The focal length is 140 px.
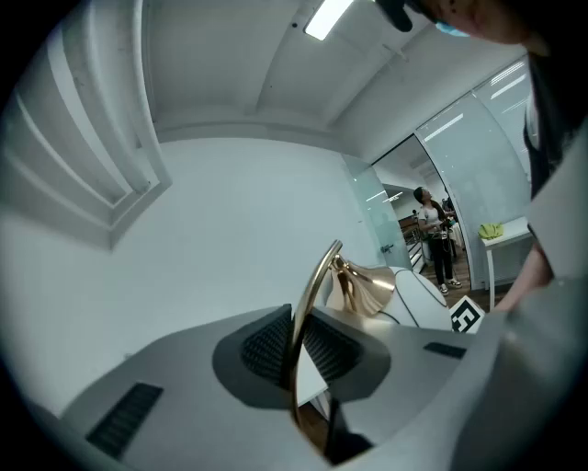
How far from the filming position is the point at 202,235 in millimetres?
818

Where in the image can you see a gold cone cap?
[367,285]

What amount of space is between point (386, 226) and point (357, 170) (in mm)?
867

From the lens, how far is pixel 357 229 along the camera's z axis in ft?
4.684

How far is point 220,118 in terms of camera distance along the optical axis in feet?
3.766

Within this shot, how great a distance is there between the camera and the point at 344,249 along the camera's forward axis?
1284 millimetres

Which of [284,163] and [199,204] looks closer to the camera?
[199,204]

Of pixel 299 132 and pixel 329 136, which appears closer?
pixel 299 132

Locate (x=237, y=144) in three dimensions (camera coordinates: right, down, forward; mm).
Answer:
(-518, -822, 1074)

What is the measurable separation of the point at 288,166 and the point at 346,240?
0.920 meters

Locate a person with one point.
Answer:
[432, 230]

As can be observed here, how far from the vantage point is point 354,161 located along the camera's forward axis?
1.777 metres

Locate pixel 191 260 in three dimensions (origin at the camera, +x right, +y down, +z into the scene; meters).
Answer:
(-0.652, 0.160, 0.754)

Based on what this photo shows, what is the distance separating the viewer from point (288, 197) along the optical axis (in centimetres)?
116.4

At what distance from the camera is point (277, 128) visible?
4.762ft

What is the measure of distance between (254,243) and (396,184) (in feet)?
10.557

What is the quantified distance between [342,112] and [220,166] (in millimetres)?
2337

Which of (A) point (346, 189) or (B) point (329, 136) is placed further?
(B) point (329, 136)

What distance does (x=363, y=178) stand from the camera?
1.752m
